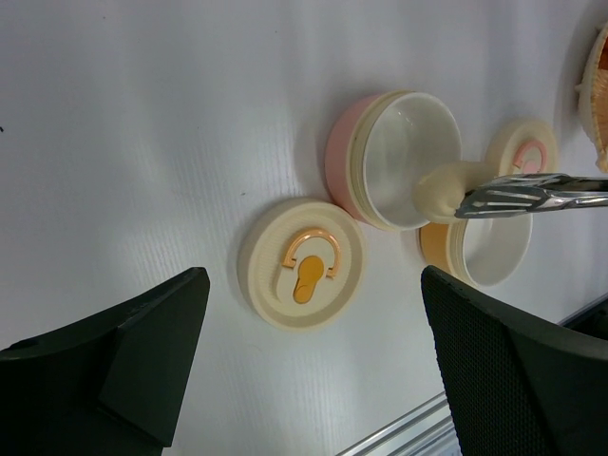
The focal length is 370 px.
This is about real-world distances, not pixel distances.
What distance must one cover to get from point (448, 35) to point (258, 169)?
0.767ft

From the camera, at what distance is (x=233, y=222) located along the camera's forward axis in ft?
0.95

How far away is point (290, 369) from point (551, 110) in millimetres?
441

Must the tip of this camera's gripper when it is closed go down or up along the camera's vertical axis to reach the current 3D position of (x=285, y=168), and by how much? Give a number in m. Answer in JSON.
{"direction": "up", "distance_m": 0.068}

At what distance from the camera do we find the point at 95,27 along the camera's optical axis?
0.22m

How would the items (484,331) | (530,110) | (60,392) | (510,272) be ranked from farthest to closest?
1. (530,110)
2. (510,272)
3. (484,331)
4. (60,392)

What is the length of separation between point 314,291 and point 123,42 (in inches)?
8.97

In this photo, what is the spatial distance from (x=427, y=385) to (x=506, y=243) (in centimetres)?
19.5

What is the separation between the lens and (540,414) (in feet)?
0.23

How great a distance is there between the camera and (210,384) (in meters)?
0.31

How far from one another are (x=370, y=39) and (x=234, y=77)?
129 millimetres

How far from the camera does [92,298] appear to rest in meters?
0.25

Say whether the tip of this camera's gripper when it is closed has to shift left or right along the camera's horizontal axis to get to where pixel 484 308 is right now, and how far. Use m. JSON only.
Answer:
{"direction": "right", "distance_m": 0.045}

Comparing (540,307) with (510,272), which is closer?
(510,272)

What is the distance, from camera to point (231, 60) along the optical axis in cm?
26.4

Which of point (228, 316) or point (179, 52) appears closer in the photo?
point (179, 52)

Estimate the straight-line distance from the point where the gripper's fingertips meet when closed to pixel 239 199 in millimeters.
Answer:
154

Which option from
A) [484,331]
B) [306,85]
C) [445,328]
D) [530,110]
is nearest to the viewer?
[484,331]

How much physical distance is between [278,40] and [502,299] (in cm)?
42.4

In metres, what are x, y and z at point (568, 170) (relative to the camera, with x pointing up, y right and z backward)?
(0.080, 0.358, -0.506)

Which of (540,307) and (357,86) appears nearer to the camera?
(357,86)

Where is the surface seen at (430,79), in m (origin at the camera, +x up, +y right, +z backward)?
(0.144, 0.118, -0.356)

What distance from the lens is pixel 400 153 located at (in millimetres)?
342

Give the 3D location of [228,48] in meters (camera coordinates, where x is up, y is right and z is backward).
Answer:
(0.127, -0.057, -0.261)

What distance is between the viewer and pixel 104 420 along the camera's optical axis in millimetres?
79

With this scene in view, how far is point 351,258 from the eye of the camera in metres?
0.34

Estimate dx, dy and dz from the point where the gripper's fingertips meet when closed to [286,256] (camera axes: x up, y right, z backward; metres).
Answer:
(-0.003, -0.019, -0.151)
